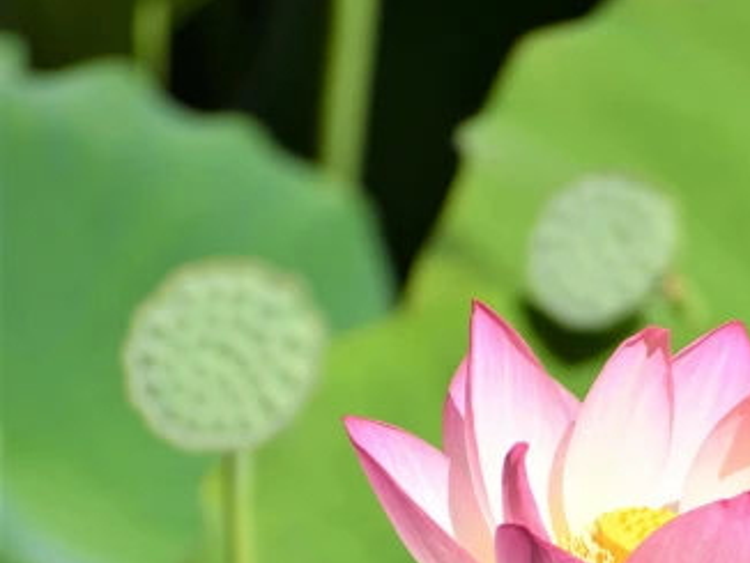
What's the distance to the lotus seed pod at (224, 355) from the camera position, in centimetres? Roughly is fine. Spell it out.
one hundred thirty-five centimetres
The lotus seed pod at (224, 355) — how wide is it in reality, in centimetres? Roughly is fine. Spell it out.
nine centimetres
